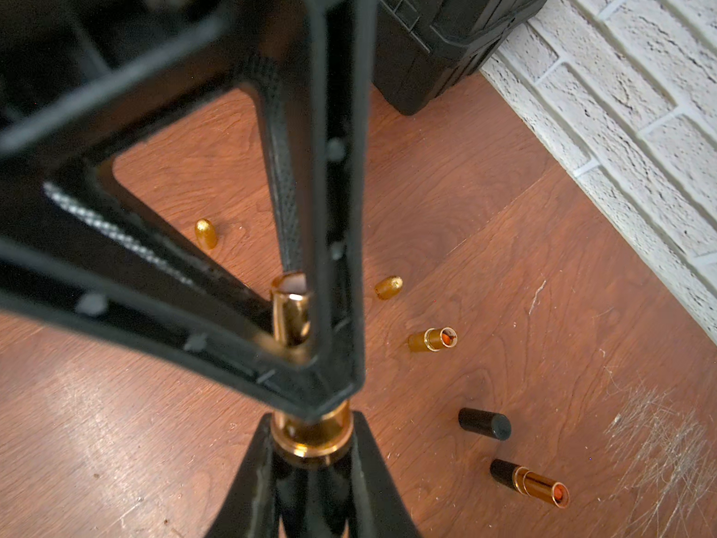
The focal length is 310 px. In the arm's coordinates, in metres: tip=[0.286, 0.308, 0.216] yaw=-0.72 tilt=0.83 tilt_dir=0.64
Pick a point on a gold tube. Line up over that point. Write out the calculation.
Gold tube: at (439, 338)
Going straight down, the gripper lands at: (321, 434)
Gap right in the image: about 0.142 m
Gap up in the image: about 0.047 m
Image right, in the arm's axes = (cos(yaw), sin(yaw)) = (cos(-0.72), sin(-0.72)) = (0.752, -0.659)
Image up, in the arm's axes = (-sin(yaw), cos(yaw)) = (0.659, 0.752)
Move = gap right * image right + gap up * image up = 0.142 * (0.752, -0.659) + 0.047 * (0.659, 0.752) = (0.138, -0.058) m
New position = tip + move = (0.286, 0.308) + (0.138, -0.058) = (0.424, 0.250) m
Length of the move = sqrt(0.138^2 + (-0.058)^2) = 0.150 m
Lined up before the move (within 0.02 m)? 0.150 >= 0.02, so no
